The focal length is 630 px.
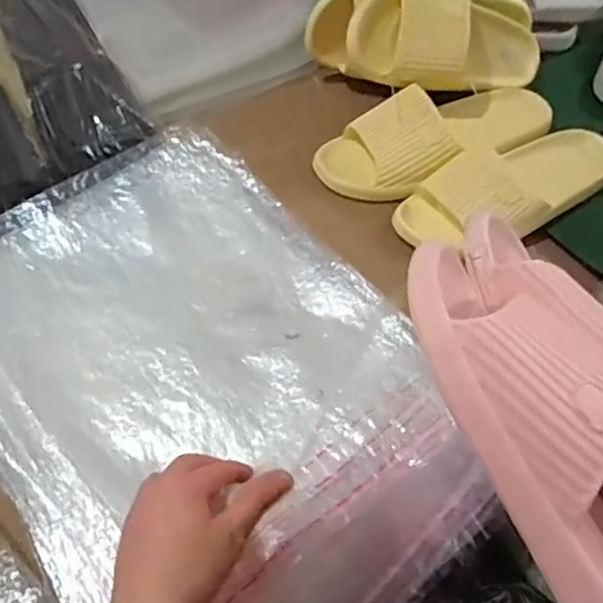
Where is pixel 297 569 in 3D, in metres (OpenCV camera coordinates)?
(-0.003, 0.196, 0.449)

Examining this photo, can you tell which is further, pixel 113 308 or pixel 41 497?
pixel 113 308

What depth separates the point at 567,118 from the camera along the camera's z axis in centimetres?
78.3

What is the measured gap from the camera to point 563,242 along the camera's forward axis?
65.3 cm

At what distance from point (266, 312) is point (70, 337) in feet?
0.57

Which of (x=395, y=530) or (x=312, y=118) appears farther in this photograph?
(x=312, y=118)

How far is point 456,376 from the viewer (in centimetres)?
28.6

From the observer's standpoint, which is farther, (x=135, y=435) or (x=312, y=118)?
(x=312, y=118)

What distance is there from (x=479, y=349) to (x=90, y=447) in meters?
0.34

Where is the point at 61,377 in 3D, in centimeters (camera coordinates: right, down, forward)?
(-20.3, 6.5, 52.6)

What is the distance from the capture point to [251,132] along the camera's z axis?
2.705 feet

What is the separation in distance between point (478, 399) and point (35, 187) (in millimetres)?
530

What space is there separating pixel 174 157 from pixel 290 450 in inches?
13.65

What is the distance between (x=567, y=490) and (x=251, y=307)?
359 mm

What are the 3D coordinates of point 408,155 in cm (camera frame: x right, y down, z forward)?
(11.3, -15.3, 67.6)

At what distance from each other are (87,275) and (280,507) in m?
0.29

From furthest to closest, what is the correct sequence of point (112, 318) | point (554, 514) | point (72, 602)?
1. point (112, 318)
2. point (72, 602)
3. point (554, 514)

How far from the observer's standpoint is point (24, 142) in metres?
0.64

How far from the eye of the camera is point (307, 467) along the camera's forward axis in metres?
0.49

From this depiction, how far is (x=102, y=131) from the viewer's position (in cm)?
65.8

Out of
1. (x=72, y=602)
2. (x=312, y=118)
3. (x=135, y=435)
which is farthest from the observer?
(x=312, y=118)

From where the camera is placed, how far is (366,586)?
18.08 inches

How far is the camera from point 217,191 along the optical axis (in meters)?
0.66
